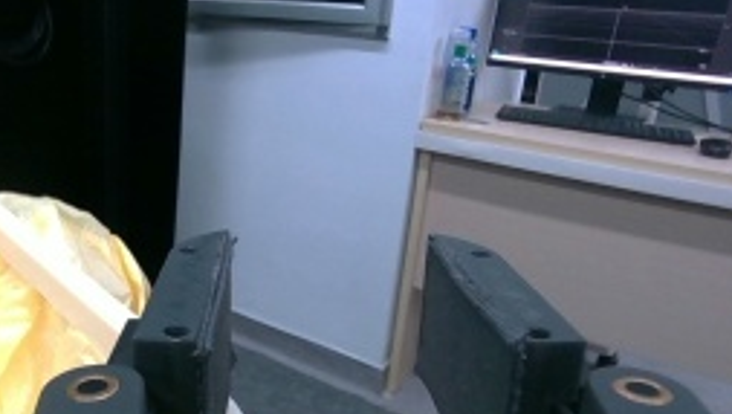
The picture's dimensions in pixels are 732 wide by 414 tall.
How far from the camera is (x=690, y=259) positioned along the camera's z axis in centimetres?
129.9

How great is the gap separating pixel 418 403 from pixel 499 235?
1.650 ft

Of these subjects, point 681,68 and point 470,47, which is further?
point 681,68

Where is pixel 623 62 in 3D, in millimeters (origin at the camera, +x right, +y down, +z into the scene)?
(605, -343, 1631)

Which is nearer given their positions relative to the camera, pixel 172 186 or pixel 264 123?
pixel 172 186

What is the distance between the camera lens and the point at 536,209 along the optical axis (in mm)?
1411

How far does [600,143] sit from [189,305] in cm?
145.9

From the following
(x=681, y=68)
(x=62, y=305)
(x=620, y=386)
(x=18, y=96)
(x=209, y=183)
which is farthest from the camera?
(x=209, y=183)

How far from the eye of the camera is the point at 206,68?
1.680 meters

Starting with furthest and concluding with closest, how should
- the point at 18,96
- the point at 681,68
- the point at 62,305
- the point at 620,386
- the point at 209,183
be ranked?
the point at 209,183
the point at 681,68
the point at 18,96
the point at 62,305
the point at 620,386

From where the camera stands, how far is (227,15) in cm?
159.8

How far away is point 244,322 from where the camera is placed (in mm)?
1803

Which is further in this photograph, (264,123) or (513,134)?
(264,123)

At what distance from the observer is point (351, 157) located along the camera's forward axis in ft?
5.092

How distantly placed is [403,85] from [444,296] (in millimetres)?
1390

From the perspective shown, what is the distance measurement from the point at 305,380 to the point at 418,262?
17.74 inches

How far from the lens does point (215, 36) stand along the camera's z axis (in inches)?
64.72

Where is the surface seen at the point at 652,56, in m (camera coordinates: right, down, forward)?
(0.657, -0.347, 1.601)

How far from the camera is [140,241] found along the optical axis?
1.568 meters

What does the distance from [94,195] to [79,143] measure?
0.439 ft

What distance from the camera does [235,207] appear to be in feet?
5.706

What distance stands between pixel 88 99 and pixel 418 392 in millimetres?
1128

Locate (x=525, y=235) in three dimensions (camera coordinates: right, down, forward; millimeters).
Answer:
(340, 66, 1439)
